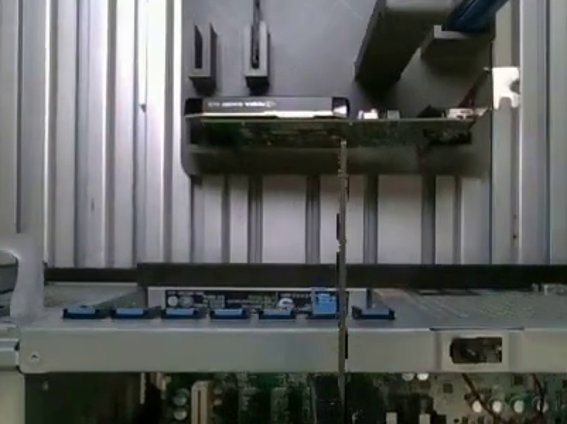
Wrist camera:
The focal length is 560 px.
> From this vantage point, how far off is the spot at pixel x=519, y=366? No need to be exact. Spell it out.
Twenty centimetres.
> Estimate depth: the spot at pixel x=54, y=205. No need to be exact. Spell it out.
Thirty-eight centimetres.
> Estimate the camera's range to the spot at pixel x=279, y=31. No need to be exact. Spell it out.
Thirty-eight centimetres.
> How far away does the spot at pixel x=108, y=257 sit from the point where this was shot? No need to be exact. Spell it out.
Thirty-eight centimetres.
